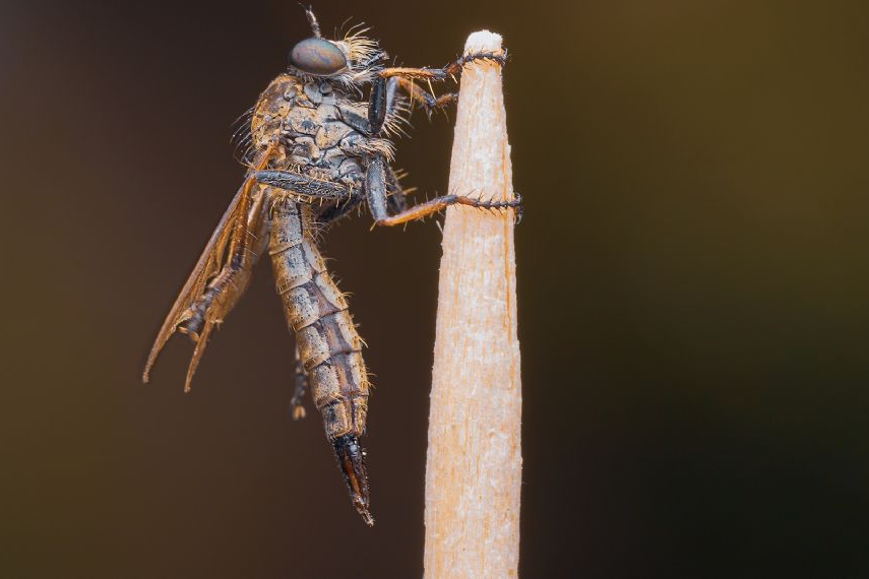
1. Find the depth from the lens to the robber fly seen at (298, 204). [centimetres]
4.5 cm.
